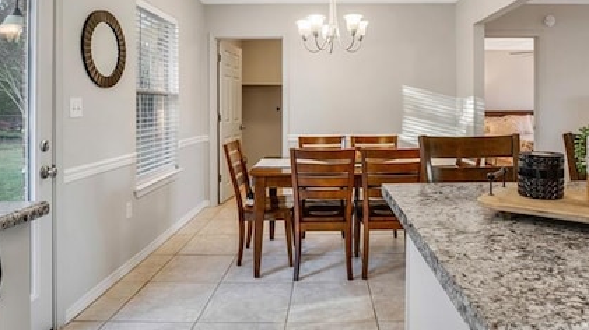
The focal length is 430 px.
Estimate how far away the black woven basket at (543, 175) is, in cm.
102.1
